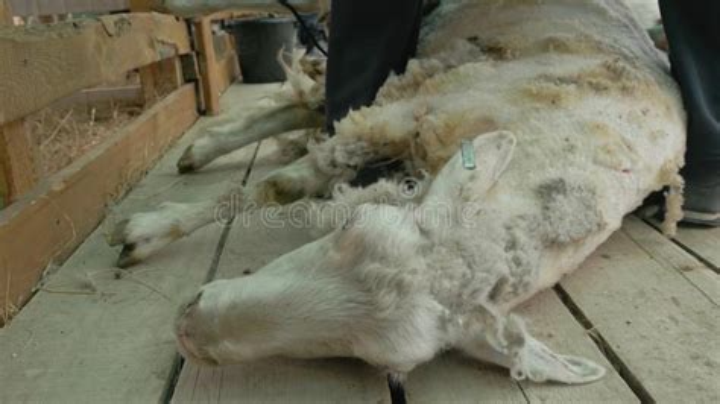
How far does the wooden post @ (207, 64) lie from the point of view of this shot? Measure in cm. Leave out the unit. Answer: 395.6
